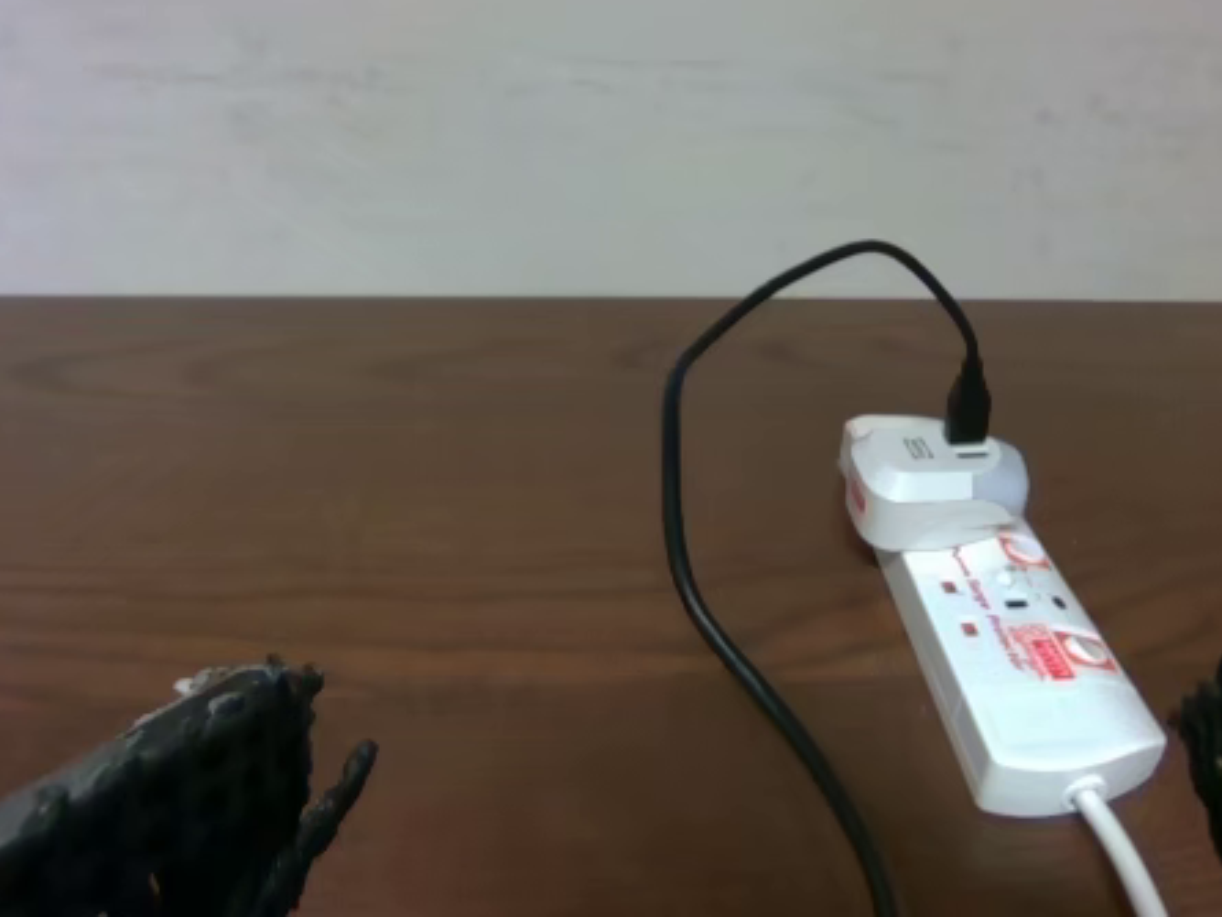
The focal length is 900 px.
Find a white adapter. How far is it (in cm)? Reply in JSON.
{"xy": [1055, 734], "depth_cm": 28.0}
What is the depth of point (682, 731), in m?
0.303
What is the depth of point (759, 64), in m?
0.556
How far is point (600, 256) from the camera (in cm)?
60.7
